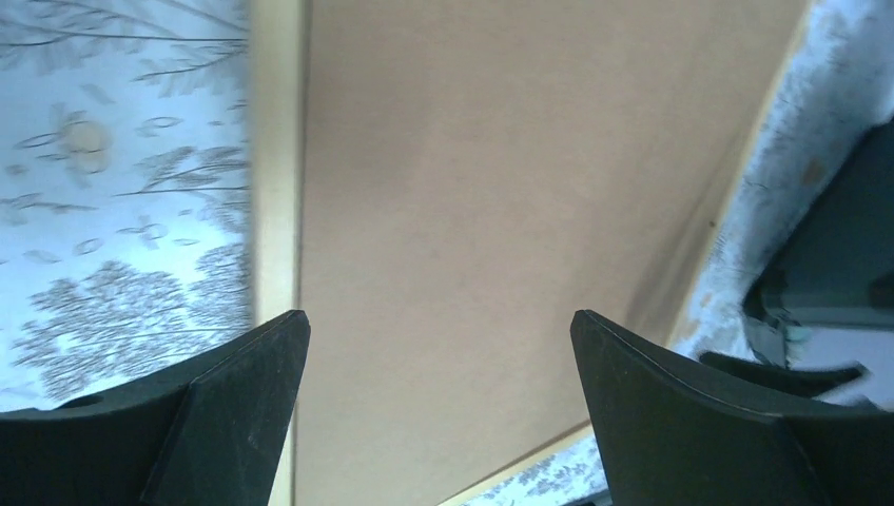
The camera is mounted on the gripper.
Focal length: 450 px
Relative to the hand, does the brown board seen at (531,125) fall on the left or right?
right
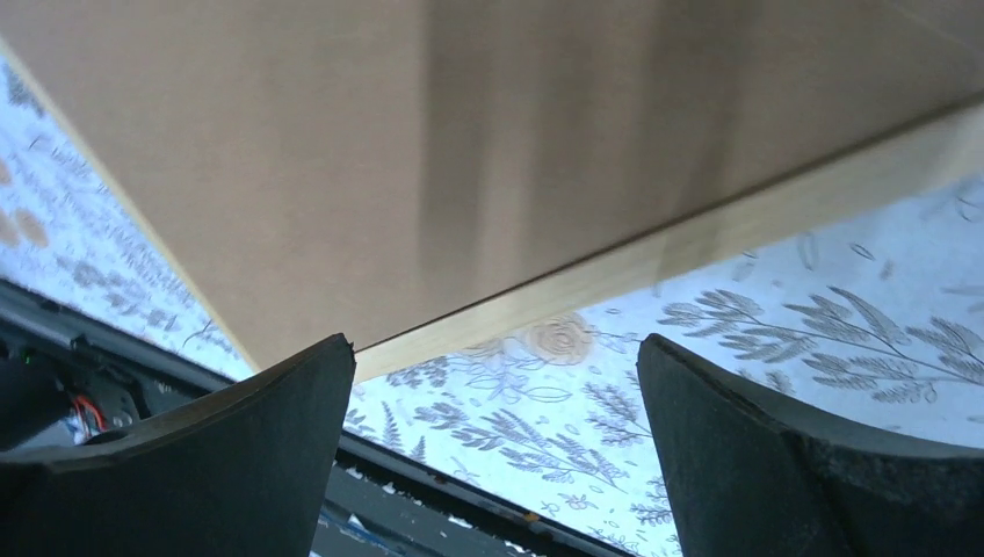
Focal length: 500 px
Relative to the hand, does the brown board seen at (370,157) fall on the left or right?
left
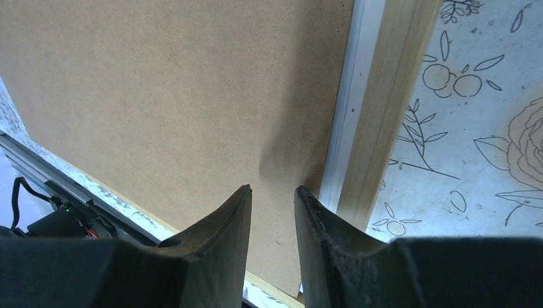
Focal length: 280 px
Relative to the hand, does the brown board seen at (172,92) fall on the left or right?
left
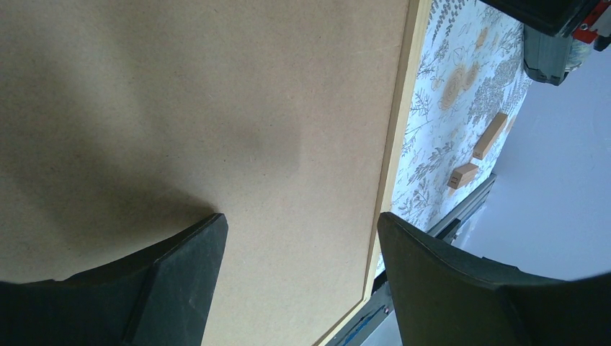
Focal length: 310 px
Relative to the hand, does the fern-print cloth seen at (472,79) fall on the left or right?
right
